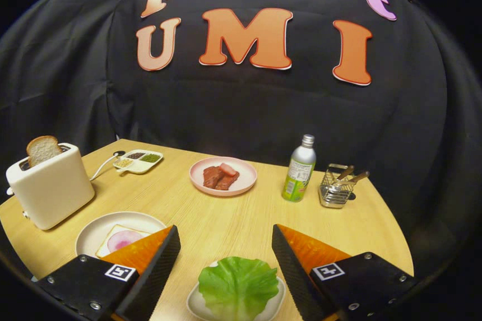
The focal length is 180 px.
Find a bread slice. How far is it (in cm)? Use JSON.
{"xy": [106, 250], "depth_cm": 21.8}
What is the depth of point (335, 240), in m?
0.290
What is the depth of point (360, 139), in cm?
56.3
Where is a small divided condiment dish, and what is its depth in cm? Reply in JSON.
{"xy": [139, 161], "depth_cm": 58.0}
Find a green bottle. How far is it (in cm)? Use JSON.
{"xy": [299, 170], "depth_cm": 39.0}
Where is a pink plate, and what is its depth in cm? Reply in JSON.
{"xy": [241, 186], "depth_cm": 47.4}
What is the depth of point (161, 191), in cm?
45.2
